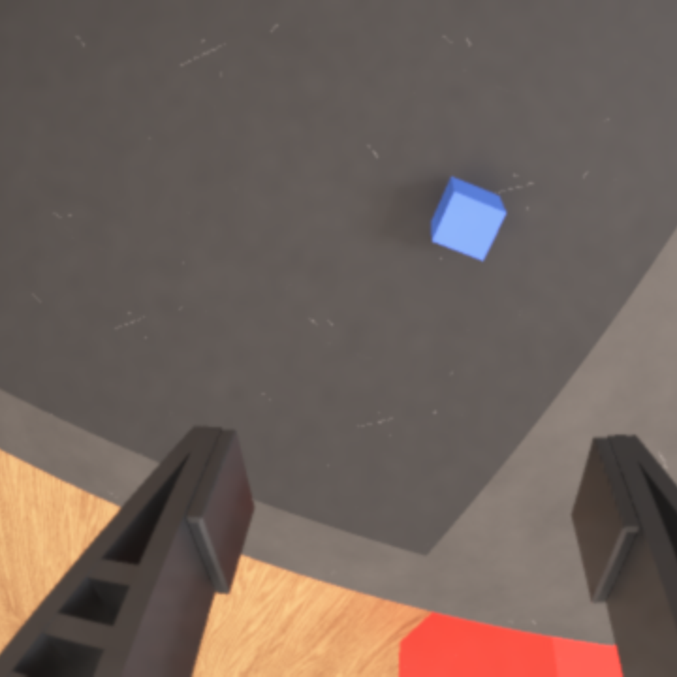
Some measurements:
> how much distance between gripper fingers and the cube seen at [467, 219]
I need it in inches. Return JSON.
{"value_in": 7.7}
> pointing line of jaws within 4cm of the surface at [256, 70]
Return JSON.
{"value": false}
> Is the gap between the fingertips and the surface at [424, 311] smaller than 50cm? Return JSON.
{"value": true}
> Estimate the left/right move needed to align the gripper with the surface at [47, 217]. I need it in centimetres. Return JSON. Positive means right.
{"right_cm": -22.4}
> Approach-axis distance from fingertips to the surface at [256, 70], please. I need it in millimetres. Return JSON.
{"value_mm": 218}
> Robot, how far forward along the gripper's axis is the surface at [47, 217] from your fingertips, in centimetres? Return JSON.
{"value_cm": 21.9}
